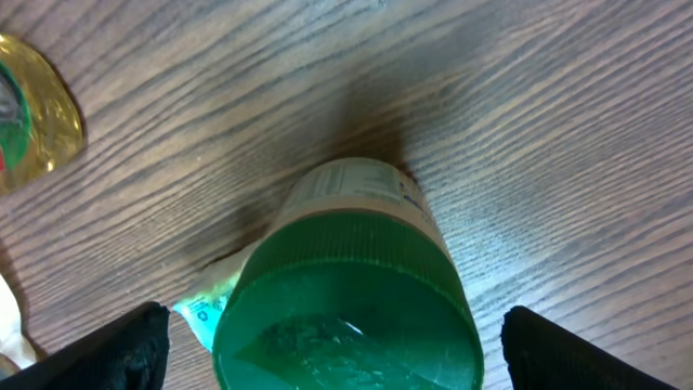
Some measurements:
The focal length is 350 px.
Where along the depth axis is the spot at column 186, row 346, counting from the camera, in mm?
195
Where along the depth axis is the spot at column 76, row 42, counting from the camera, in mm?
142
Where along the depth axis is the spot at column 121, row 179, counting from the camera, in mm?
162
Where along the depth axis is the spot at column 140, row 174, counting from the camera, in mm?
161
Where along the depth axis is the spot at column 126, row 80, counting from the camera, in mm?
146
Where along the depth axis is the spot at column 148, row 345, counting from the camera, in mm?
86
